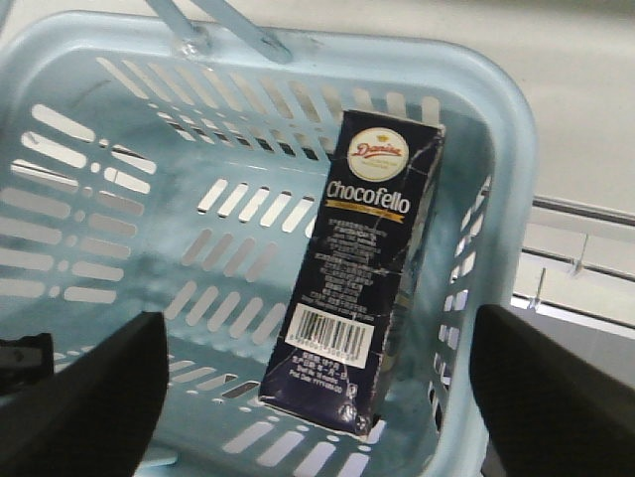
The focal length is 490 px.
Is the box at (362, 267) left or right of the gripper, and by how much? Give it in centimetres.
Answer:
Right: 1.7 cm.
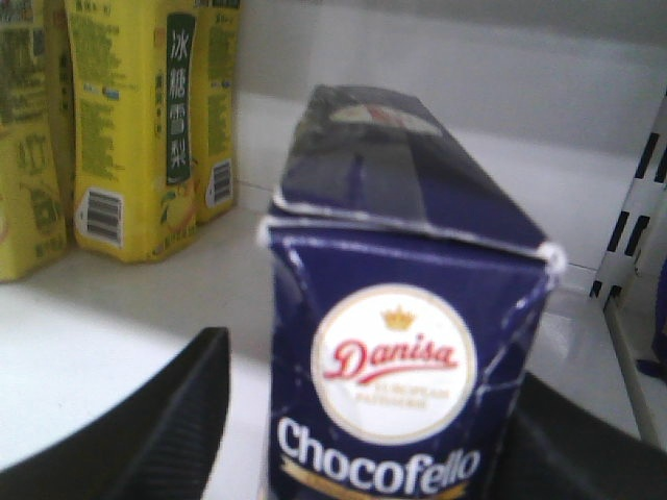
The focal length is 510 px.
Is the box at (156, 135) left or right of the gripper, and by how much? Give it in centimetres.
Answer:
Left: 9.4 cm.
